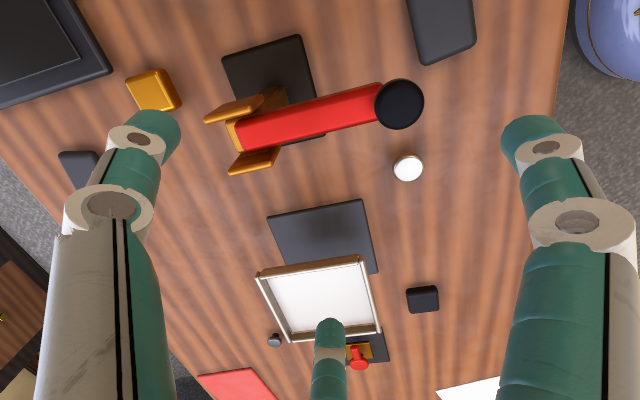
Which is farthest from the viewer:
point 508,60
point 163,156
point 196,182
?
point 196,182

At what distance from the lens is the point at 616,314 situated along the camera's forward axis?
0.159 ft

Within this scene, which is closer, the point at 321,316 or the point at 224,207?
the point at 321,316

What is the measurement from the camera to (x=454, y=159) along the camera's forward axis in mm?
353

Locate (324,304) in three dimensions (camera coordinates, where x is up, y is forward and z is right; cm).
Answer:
(-12.8, 35.1, 0.5)

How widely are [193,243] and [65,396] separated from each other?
43.7 centimetres

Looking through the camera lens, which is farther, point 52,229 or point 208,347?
point 52,229

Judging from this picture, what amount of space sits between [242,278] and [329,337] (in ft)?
1.155

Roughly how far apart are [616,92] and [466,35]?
1.165 metres

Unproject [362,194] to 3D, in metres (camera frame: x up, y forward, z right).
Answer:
(0.007, 0.386, 0.057)

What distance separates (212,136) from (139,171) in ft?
0.958

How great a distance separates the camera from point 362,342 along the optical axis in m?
0.536

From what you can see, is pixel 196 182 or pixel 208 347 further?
pixel 208 347

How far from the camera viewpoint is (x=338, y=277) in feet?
1.069

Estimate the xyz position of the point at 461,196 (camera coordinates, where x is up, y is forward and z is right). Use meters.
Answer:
(0.005, 0.379, 0.187)

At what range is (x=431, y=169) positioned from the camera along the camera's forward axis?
362 millimetres

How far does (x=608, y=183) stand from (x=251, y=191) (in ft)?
4.878

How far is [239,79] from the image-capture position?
0.309 meters

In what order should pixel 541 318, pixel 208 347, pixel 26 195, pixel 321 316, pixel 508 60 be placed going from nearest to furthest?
pixel 541 318 → pixel 508 60 → pixel 321 316 → pixel 208 347 → pixel 26 195

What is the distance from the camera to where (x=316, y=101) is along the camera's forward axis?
0.195 metres

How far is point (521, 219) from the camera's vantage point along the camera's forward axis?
39.3 centimetres

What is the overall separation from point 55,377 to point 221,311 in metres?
0.537

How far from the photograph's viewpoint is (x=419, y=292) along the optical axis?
45.6 cm
